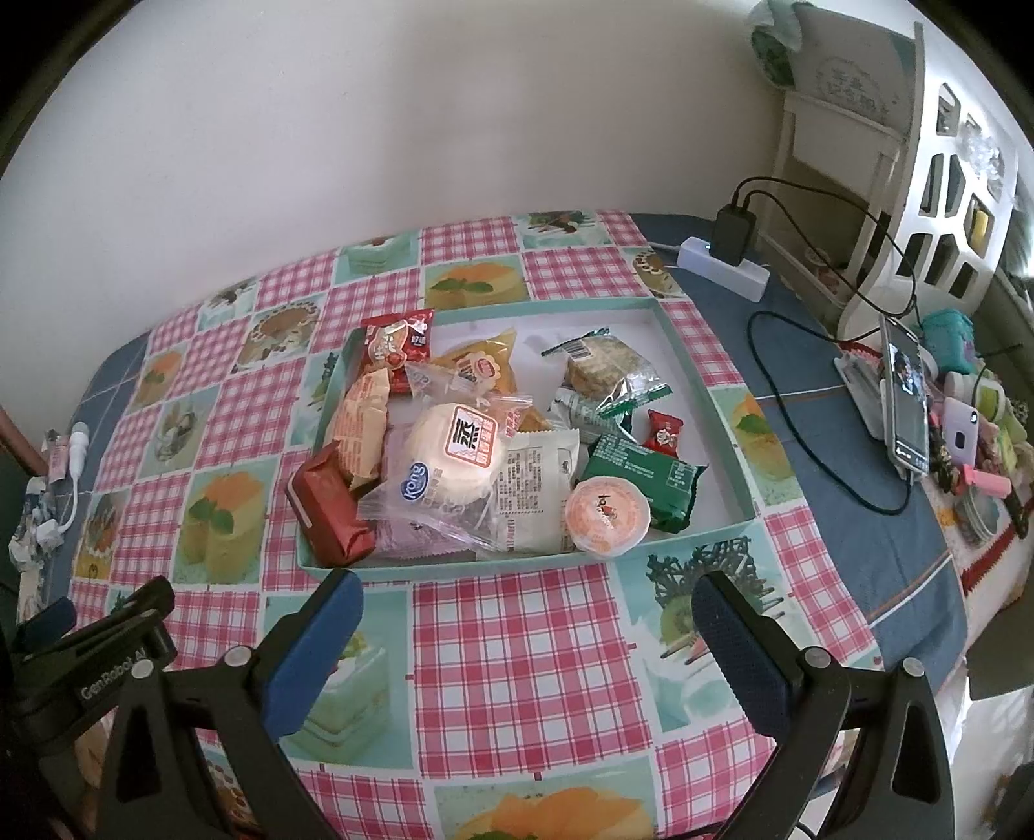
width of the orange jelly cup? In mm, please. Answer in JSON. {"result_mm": 48}
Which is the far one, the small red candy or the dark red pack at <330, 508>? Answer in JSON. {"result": "small red candy"}
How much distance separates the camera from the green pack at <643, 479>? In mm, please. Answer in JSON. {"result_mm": 240}
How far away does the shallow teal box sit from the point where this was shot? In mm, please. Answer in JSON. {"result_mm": 282}
